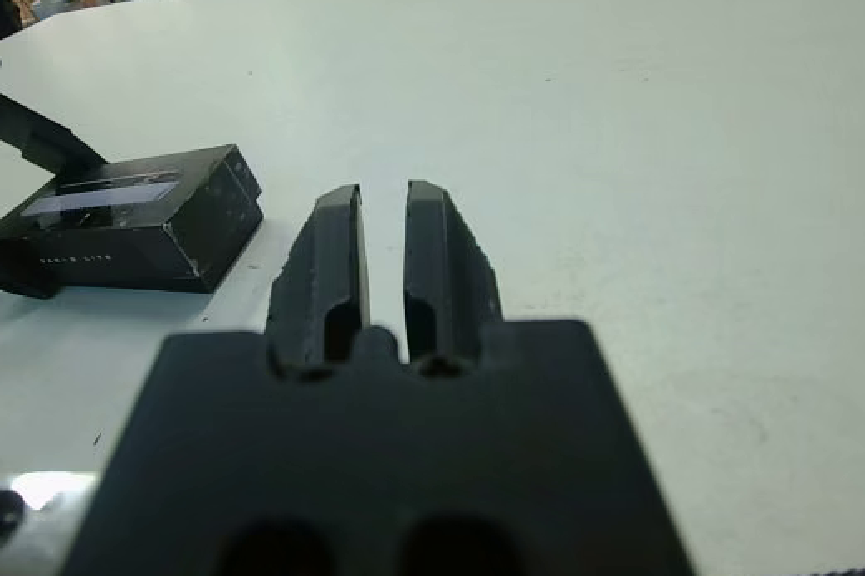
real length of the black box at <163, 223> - 9 cm.
